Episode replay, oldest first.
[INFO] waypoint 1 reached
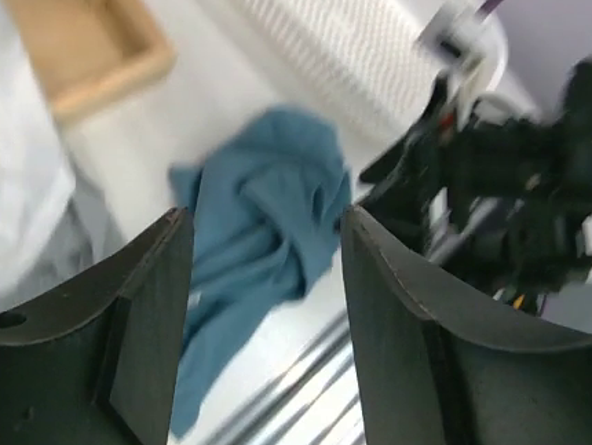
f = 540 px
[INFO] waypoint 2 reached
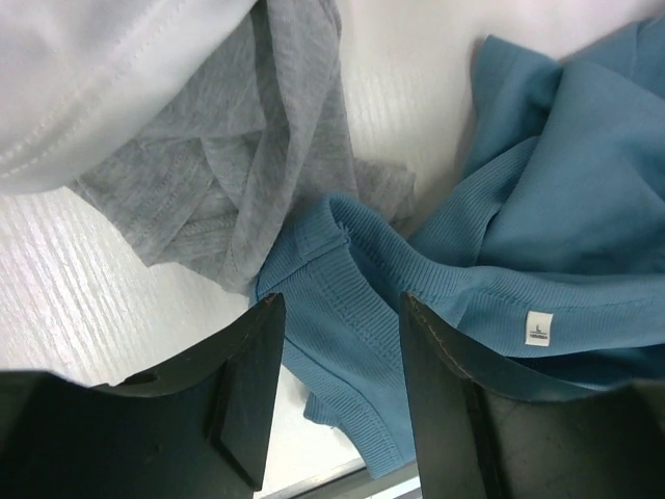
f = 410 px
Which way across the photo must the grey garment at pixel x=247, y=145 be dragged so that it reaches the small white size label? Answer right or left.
right

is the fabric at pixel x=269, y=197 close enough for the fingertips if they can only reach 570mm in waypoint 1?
yes

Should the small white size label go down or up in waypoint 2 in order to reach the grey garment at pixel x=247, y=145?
up

